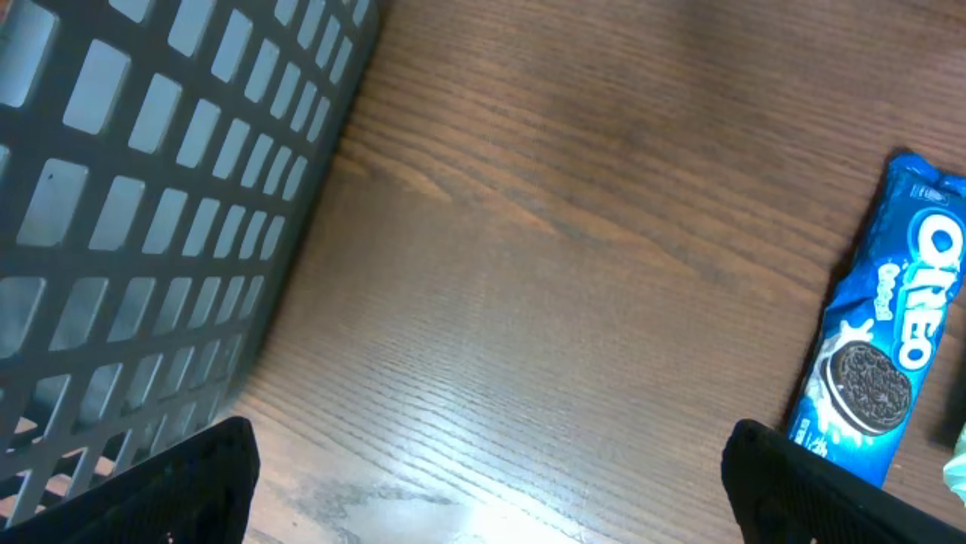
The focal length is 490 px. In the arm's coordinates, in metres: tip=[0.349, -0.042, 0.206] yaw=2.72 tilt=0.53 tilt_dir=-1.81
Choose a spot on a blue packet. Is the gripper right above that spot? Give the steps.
Blue packet: at (883, 319)
Where the gripper would land: (519, 347)
Gap right in the image ~ 0.196 m
Gap up in the image ~ 0.022 m
Image right, in the arm's axes = (cos(yaw), sin(yaw)) = (cos(2.72), sin(2.72)) = (-0.912, 0.409)
Image up, in the arm's axes = (-sin(yaw), cos(yaw)) = (-0.409, -0.912)
Move = gap right * image right + gap up * image up = 0.196 * (-0.912, 0.409) + 0.022 * (-0.409, -0.912) = (-0.188, 0.060) m
New position = tip + move = (0.349, -0.042) + (-0.188, 0.060) = (0.161, 0.018) m
Length of the move = sqrt((-0.188)**2 + 0.060**2) = 0.197 m
Lined up (within 0.02 m)? 0.197 >= 0.02, so no
